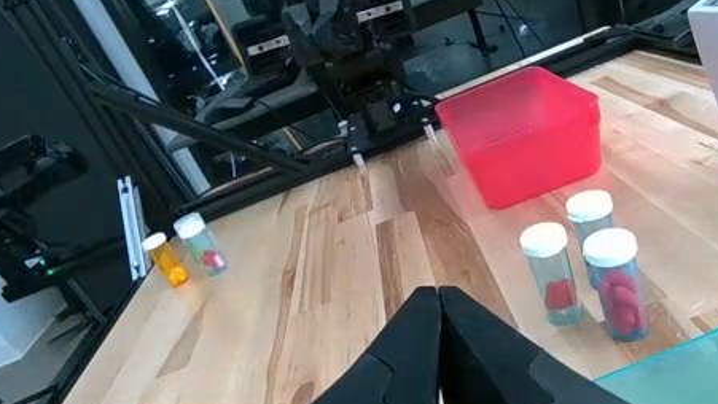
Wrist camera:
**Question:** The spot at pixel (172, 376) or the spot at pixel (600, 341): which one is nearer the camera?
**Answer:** the spot at pixel (600, 341)

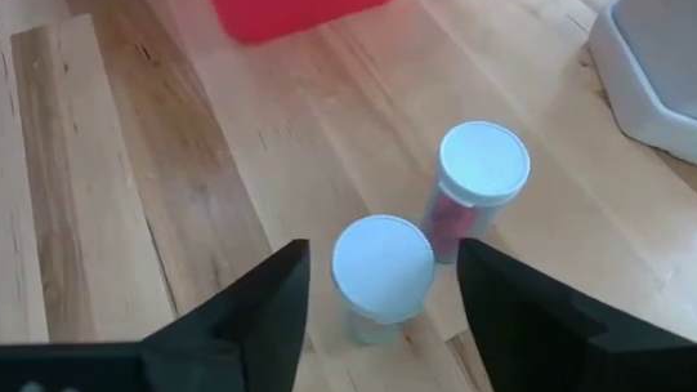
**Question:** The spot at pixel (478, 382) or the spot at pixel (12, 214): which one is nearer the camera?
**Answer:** the spot at pixel (478, 382)

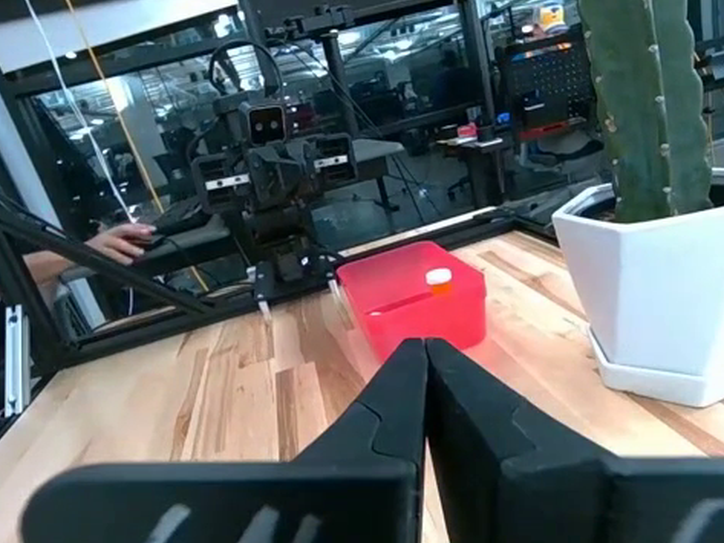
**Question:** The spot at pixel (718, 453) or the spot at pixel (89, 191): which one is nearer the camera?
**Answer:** the spot at pixel (718, 453)

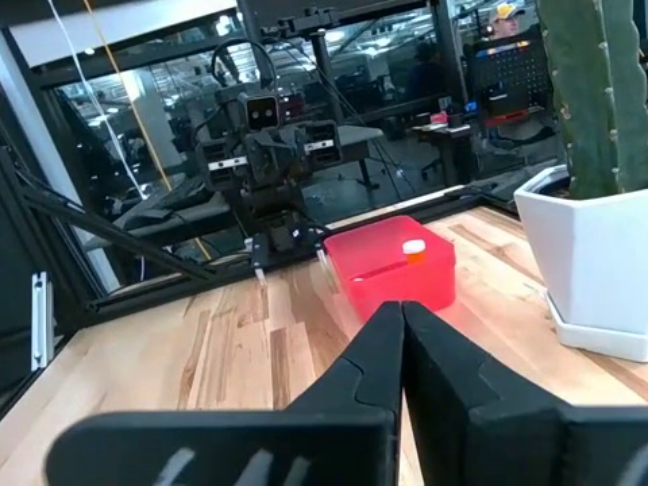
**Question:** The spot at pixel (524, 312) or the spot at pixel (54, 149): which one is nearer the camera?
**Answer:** the spot at pixel (524, 312)

